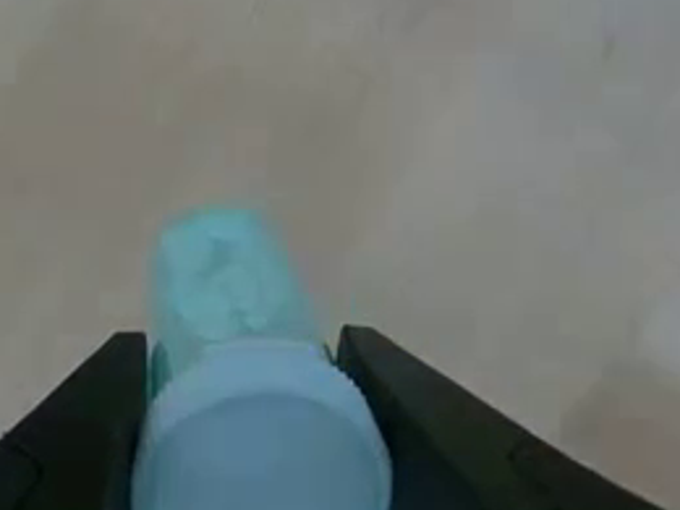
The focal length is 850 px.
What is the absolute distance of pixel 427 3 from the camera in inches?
6.25

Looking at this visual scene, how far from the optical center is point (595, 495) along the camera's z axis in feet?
0.234

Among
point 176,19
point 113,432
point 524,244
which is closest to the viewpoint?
point 113,432

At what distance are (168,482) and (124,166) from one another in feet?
0.300

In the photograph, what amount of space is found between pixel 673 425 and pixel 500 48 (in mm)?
125

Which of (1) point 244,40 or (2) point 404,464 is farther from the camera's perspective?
(1) point 244,40

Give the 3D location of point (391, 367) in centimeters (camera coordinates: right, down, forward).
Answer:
(0.5, 1.2, 9.7)

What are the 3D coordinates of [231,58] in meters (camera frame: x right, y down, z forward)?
(-0.020, -0.036, 0.156)

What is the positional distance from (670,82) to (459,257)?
0.049 meters

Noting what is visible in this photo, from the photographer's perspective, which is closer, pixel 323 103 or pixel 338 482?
pixel 338 482

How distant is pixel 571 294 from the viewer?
18.1 centimetres

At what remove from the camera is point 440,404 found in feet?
0.287

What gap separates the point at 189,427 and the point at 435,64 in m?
0.102

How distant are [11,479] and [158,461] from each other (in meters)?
0.017

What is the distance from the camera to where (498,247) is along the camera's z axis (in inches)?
6.90

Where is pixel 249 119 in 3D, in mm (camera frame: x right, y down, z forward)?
(-17, -26, 160)

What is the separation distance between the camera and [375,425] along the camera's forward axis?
84 mm

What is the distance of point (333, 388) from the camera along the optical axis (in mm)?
82

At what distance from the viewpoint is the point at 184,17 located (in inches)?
6.00

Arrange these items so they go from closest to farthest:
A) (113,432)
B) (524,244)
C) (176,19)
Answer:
(113,432) → (176,19) → (524,244)

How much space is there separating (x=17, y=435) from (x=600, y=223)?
132mm

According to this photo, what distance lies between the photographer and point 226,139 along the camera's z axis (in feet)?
0.526

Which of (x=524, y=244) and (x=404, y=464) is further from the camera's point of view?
(x=524, y=244)
